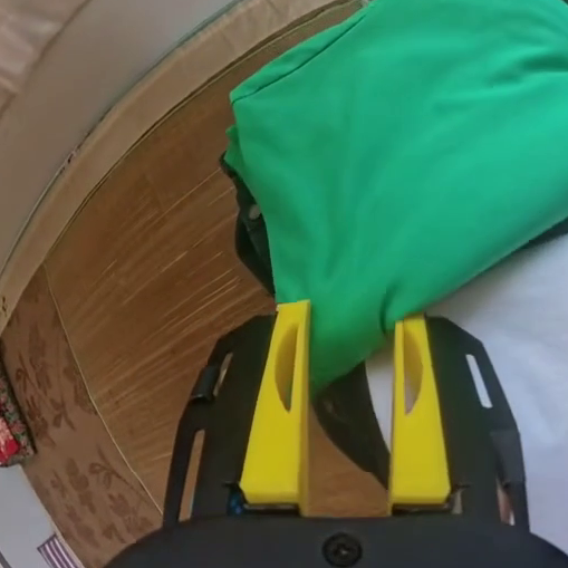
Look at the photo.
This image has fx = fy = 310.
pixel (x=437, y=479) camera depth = 5.5 centimeters.
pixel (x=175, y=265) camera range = 40.9 centimeters.
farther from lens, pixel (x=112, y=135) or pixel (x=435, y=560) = Pixel (x=112, y=135).
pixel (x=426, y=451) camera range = 6.1 centimeters.
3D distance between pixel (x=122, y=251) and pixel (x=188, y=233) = 12.9 centimeters.
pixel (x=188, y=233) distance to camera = 40.0 centimeters.
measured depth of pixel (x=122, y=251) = 44.7 centimeters.
